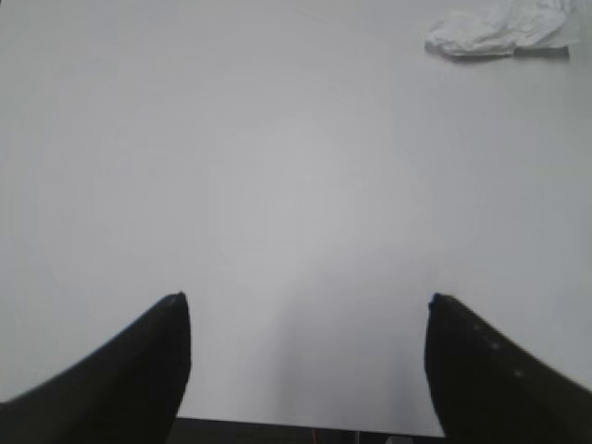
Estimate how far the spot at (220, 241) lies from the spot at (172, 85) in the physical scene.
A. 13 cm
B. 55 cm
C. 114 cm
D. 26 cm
A
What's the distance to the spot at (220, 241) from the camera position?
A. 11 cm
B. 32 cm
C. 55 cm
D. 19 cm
B
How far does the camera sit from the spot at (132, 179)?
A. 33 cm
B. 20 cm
A
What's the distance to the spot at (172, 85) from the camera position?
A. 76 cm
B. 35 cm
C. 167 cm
B
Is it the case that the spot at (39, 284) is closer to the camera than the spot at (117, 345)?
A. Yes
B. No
B
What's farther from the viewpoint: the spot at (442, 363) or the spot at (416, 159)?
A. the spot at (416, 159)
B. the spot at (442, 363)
A
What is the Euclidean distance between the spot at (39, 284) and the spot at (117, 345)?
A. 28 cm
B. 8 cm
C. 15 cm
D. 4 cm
A
